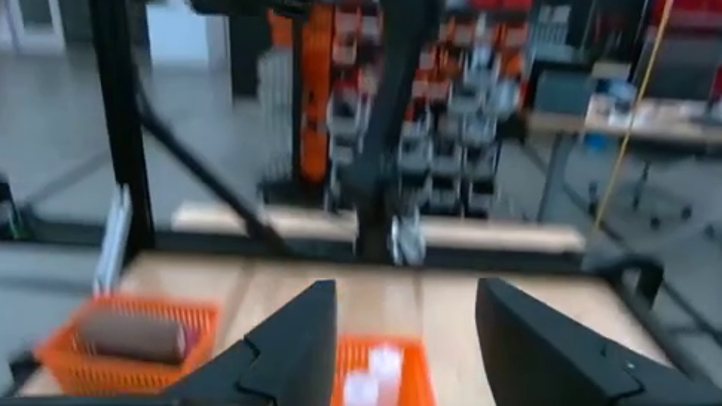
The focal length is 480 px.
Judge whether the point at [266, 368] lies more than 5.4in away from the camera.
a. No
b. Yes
a

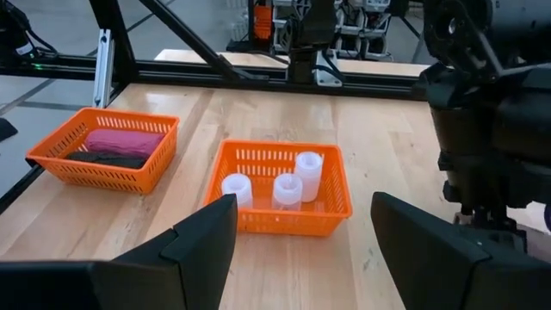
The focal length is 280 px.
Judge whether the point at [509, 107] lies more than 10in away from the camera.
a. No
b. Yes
a

